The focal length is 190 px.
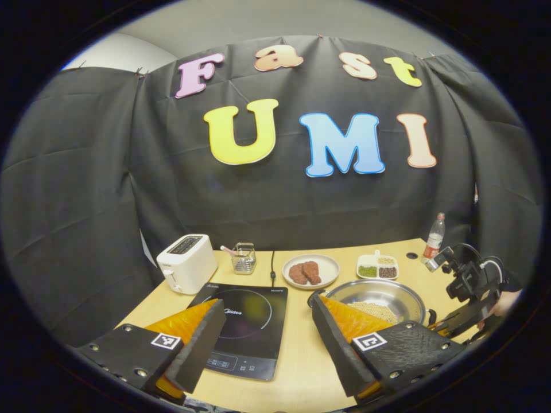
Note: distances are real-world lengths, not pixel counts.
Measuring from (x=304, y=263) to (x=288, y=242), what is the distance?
0.727ft

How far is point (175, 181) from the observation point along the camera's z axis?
2.737 ft

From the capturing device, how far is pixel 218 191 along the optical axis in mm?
837

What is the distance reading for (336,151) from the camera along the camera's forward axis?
74.8 cm

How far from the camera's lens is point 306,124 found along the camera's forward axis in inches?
28.78

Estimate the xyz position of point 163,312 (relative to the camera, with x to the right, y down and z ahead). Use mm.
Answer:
(-365, 398, 425)

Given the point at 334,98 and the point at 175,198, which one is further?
the point at 175,198

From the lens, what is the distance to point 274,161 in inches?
30.99

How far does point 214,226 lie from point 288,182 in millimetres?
442

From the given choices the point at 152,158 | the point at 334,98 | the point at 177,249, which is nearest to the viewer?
the point at 177,249

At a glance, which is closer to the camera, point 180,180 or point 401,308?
point 401,308

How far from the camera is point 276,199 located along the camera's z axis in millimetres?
832

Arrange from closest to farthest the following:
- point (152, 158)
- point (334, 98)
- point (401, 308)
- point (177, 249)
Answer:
point (401, 308) < point (177, 249) < point (334, 98) < point (152, 158)

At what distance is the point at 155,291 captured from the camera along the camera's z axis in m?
0.532

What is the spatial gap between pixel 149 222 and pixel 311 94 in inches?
44.25

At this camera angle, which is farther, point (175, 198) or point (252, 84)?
point (175, 198)

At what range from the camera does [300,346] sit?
31.6 cm

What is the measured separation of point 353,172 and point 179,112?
3.074ft

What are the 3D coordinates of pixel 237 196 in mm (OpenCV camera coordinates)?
(-174, -53, 838)

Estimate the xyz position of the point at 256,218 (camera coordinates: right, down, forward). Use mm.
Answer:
(-90, 66, 861)

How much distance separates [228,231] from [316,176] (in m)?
0.516

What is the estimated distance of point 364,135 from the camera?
0.713 metres

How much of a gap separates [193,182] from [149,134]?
1.448ft
